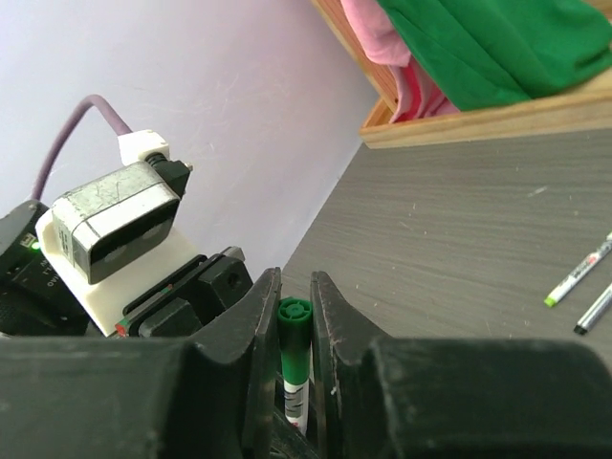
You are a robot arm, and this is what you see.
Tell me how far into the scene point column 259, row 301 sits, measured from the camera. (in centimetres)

11 centimetres.

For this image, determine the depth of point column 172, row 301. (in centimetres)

17 centimetres.

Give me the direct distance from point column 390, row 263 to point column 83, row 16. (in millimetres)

627 millimetres.

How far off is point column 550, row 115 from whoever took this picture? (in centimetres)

50 centimetres.

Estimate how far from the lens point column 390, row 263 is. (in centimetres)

59 centimetres.

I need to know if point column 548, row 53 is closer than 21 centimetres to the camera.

No.

